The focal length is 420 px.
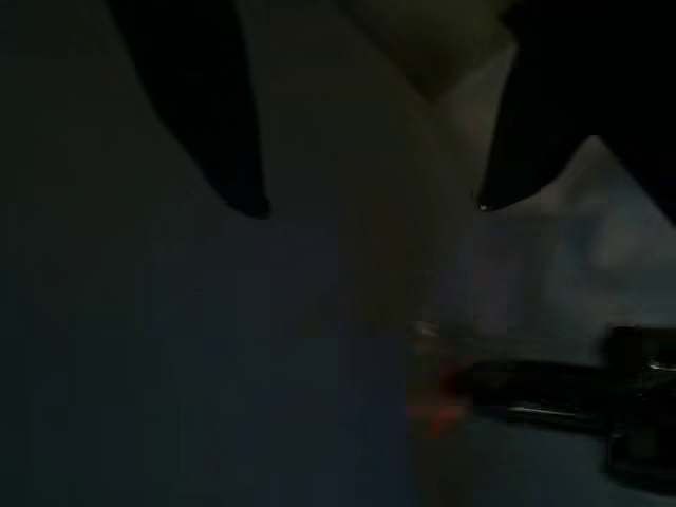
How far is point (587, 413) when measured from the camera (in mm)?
163

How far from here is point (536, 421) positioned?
0.17 metres

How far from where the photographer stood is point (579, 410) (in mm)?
164
